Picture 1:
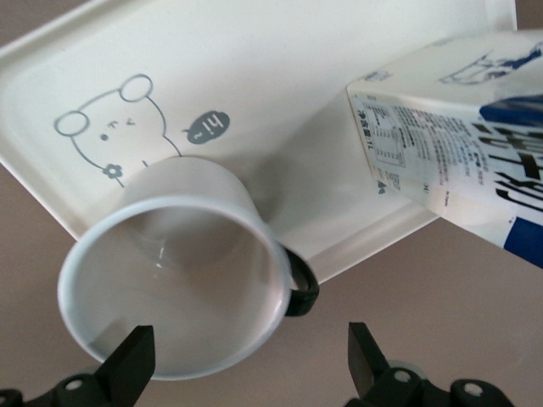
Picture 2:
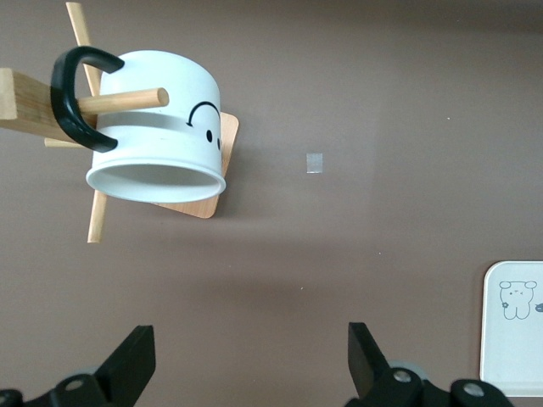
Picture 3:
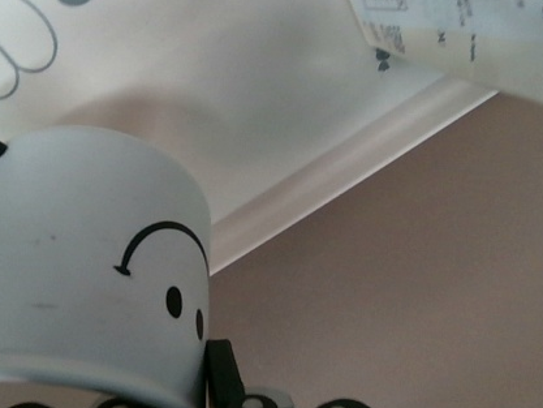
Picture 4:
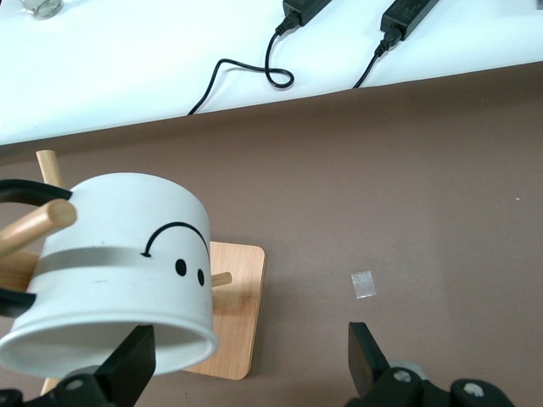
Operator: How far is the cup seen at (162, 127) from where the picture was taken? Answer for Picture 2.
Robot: 0.208 m
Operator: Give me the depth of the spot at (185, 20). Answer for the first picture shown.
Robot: 0.177 m
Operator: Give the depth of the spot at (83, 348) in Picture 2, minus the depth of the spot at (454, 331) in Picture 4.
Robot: 0.149 m
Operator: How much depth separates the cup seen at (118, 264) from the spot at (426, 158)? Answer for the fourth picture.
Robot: 0.295 m
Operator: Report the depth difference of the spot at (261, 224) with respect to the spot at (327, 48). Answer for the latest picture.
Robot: -0.088 m
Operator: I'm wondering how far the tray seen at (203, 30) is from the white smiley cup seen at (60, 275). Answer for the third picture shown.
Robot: 0.127 m
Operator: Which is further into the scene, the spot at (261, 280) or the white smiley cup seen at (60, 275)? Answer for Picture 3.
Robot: the spot at (261, 280)
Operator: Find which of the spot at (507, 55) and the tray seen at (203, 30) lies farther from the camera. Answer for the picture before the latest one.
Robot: the tray seen at (203, 30)
